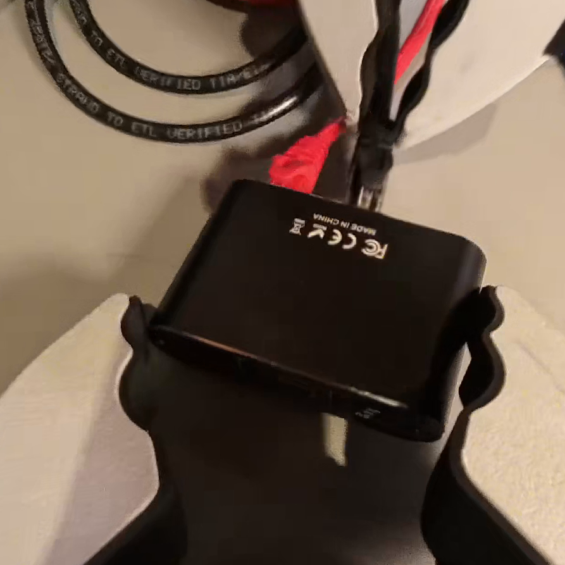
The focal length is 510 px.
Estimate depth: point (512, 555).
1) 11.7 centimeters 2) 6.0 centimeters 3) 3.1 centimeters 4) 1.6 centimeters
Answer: 2
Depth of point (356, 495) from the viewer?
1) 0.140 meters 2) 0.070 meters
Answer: 1
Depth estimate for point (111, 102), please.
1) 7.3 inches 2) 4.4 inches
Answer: 1
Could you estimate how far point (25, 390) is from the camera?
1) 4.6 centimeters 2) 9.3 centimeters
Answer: 2
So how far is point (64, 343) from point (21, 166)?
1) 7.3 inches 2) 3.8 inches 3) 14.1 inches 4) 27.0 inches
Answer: 2
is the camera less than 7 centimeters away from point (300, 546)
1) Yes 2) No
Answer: 2
